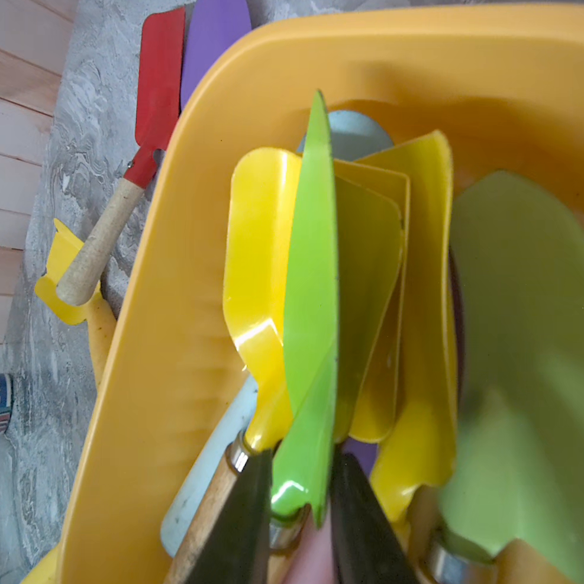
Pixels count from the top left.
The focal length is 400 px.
1. gripper to the box at column 559, row 38: go left or go right? Reply in plain English.
With the gripper as reference, the box at column 559, row 38 sits to the right.
2. Depth reading at the box at column 559, row 38? Reply in plain English.
The estimated depth of the box at column 559, row 38 from the camera is 68 mm.
